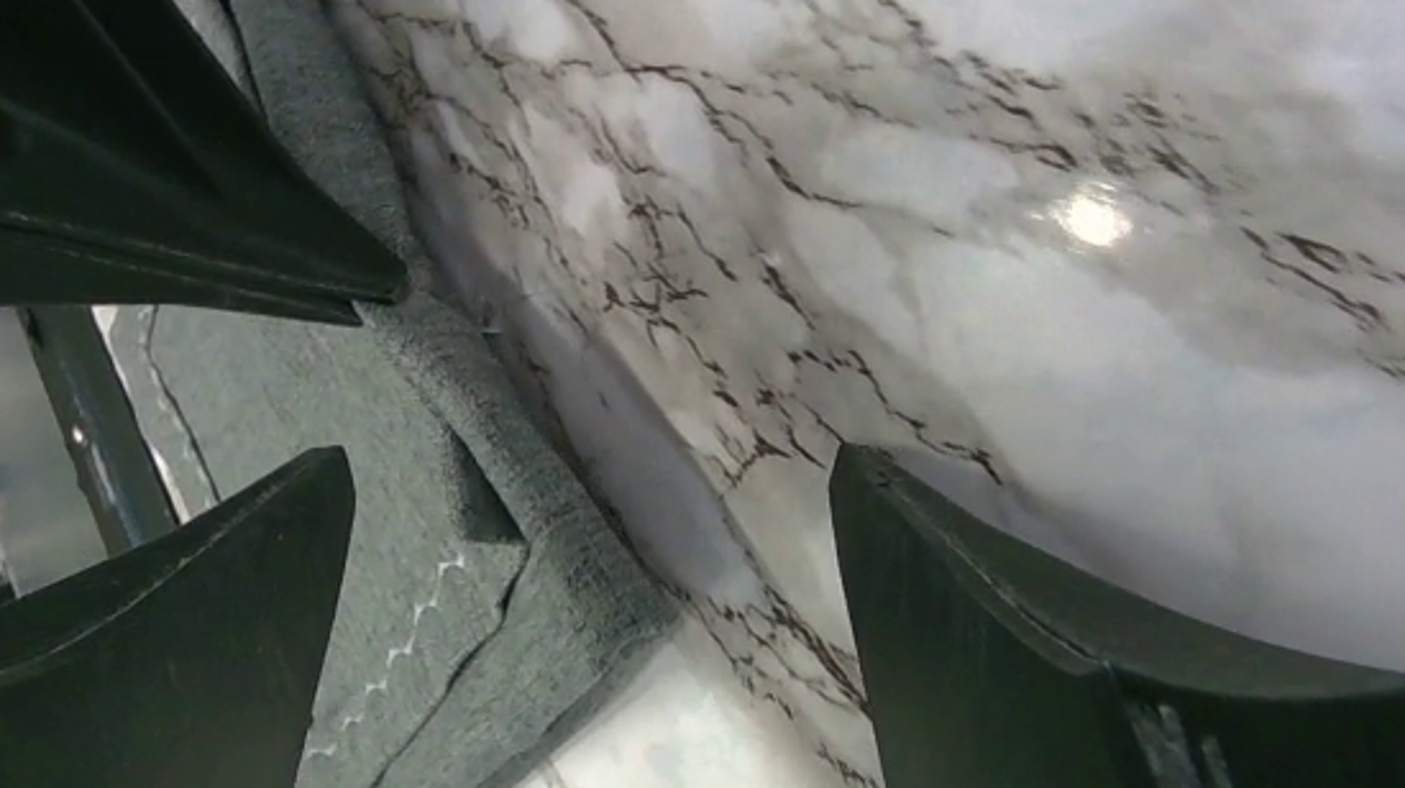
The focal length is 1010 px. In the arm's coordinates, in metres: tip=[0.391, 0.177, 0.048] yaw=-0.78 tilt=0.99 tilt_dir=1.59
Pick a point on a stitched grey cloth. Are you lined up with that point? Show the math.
Stitched grey cloth: at (495, 612)
Spot straight below the gripper: (733, 421)
Error right in the picture ≈ -0.060 m
Error up in the picture ≈ -0.056 m
Picture right, in the arm's axes = (cos(yaw), sin(yaw)) = (cos(-0.78), sin(-0.78)) = (0.711, -0.703)
Picture up, in the arm's axes = (-sin(yaw), cos(yaw)) = (0.703, 0.711)
Move = error right × picture right + error up × picture up = -0.060 × (0.711, -0.703) + (-0.056) × (0.703, 0.711) = (-0.082, 0.002) m
Goal = tip + move = (0.391, 0.177) + (-0.082, 0.002) = (0.309, 0.179) m
Distance to move = √((-0.082)² + 0.002²) = 0.082 m
Lined up (within 0.02 m)? 0.082 ≥ 0.02, so no
